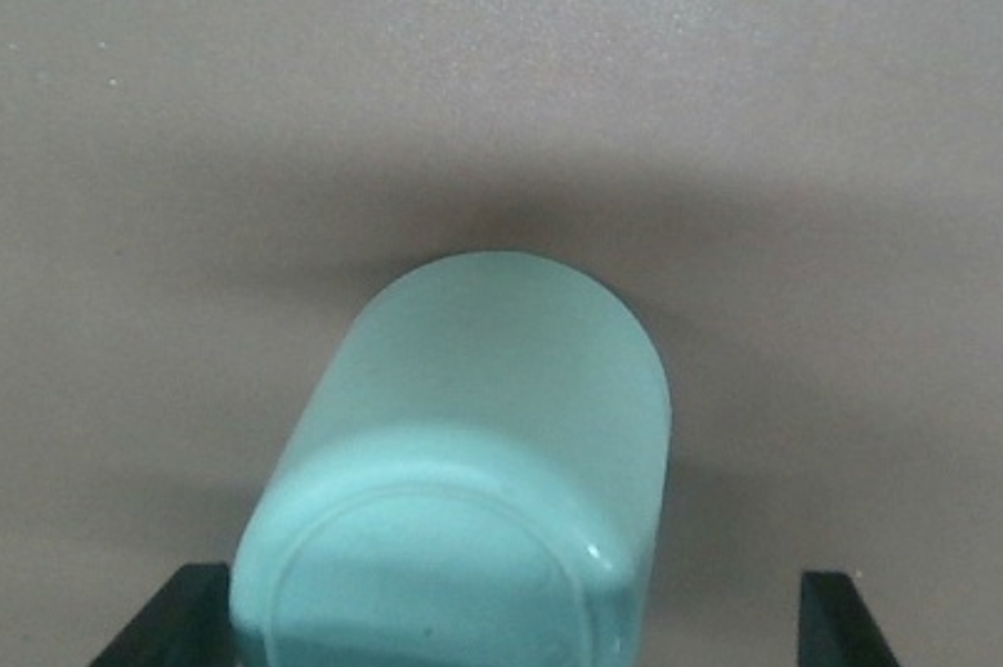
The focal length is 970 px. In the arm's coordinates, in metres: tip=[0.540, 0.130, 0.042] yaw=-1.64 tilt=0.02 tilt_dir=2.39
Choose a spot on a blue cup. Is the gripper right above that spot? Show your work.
Blue cup: pixel (446, 548)
Spot straight below the gripper: (525, 593)
Offset right in the image ~ -0.008 m
Offset up in the image ~ 0.025 m
Image right, in the arm's axes = (cos(yaw), sin(yaw)) = (cos(-1.64), sin(-1.64)) = (-0.069, -0.998)
Image up, in the arm's axes = (-sin(yaw), cos(yaw)) = (0.998, -0.069)
Move = offset right * image right + offset up * image up = -0.008 * (-0.069, -0.998) + 0.025 * (0.998, -0.069) = (0.026, 0.006) m
Goal = tip + move = (0.540, 0.130) + (0.026, 0.006) = (0.566, 0.136) m
Length of the move = sqrt(0.026**2 + 0.006**2) = 0.027 m
Lined up (within 0.02 m)? 0.027 >= 0.02, so no
